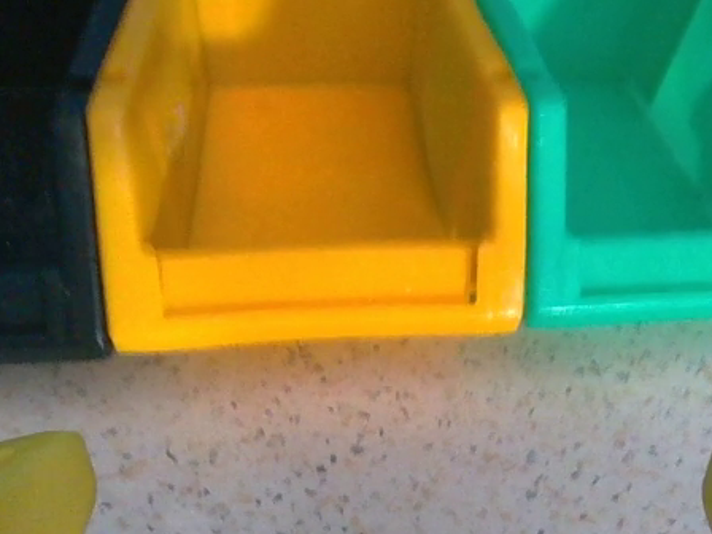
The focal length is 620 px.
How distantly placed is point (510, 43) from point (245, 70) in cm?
15.0

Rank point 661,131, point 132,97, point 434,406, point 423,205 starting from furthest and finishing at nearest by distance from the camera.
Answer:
1. point 661,131
2. point 423,205
3. point 434,406
4. point 132,97

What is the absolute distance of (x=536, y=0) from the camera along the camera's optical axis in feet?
0.93

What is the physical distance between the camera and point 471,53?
0.20m

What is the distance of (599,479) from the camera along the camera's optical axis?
186 mm

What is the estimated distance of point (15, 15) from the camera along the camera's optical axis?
10.77 inches

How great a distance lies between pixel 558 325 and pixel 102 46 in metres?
0.16

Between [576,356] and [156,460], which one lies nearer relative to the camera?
[156,460]

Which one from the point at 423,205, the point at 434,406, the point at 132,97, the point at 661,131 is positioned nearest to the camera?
the point at 132,97

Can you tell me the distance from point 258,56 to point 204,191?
0.08 meters

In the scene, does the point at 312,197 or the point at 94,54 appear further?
the point at 312,197

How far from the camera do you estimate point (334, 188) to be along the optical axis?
0.26 meters

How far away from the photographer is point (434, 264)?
0.596 feet

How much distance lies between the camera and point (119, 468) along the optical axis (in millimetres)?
187

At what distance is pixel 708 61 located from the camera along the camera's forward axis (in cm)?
25.4

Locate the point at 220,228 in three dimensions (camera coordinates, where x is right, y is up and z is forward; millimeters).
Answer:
(-53, 15, 245)

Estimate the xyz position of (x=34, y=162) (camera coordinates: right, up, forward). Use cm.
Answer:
(-13.8, 4.5, 27.0)

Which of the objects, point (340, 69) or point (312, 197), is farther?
point (340, 69)

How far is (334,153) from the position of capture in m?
0.28

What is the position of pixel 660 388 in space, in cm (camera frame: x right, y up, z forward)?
(10.3, -4.1, 20.5)

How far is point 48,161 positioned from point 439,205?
170mm

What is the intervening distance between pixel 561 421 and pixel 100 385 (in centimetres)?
14.9

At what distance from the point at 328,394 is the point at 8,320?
0.314ft
